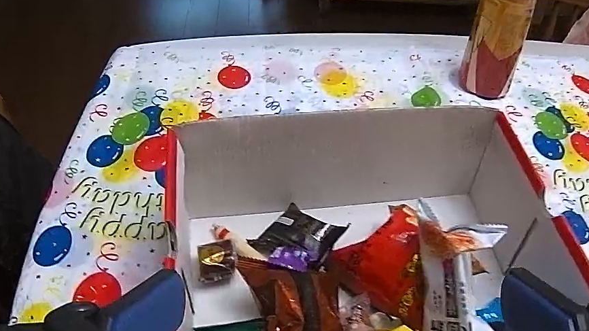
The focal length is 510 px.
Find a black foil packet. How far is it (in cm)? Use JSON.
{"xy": [302, 237], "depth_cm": 40.5}
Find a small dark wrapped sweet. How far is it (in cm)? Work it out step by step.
Location: (214, 265)
Edges: (214, 241), (219, 282)
Apparent size = √((219 − 214)² + (282 − 241)²) = 41 px
Physical size ≈ 3.3 cm
Distance = focal length × physical size ÷ apparent size = 510 × 3.3 ÷ 41 = 41.0 cm
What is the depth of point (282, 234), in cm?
41.0
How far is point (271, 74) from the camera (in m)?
0.618
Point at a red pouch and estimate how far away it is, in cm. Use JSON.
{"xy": [386, 267], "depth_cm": 36.9}
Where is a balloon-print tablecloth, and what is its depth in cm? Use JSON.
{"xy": [281, 71], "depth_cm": 62.7}
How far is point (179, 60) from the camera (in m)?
0.623
